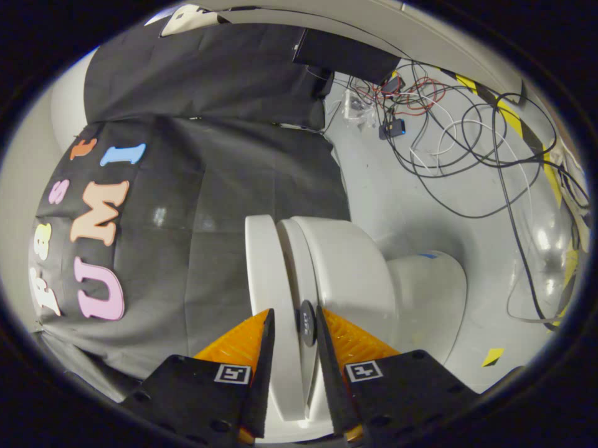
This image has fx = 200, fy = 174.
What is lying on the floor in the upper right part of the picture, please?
Tangled cables
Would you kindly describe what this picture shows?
A gripper with orange-yellow fingers is at a white toilet, with colourful letters on a black covering to the left and tangled cables on a grey floor to the right.
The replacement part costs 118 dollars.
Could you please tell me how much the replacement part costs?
118 dollars
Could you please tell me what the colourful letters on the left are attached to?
A black sheet or cloth
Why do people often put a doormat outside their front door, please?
It lets people wipe dirt and water off their shoes before going inside.
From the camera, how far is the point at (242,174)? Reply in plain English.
863mm or so.
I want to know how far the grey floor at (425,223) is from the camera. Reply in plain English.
Estimated at 445mm.
